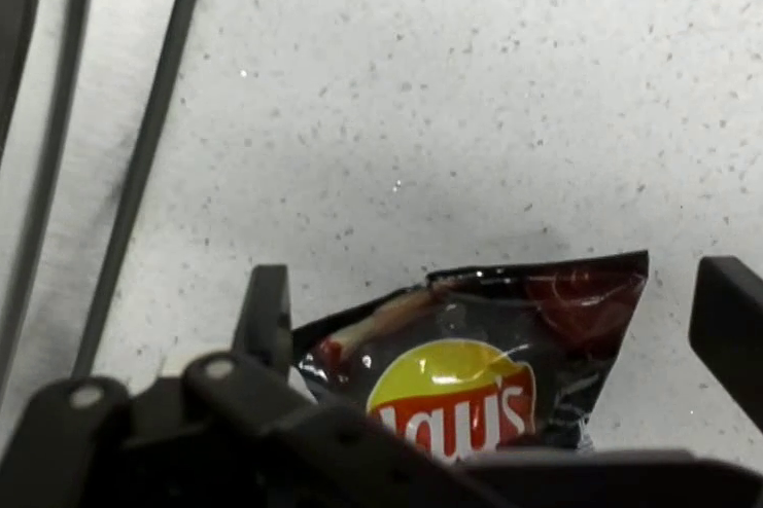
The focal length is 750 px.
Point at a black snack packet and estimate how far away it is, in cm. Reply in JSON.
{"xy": [469, 358], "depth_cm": 22.6}
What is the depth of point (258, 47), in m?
0.252
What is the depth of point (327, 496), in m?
0.086
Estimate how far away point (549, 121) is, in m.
0.261
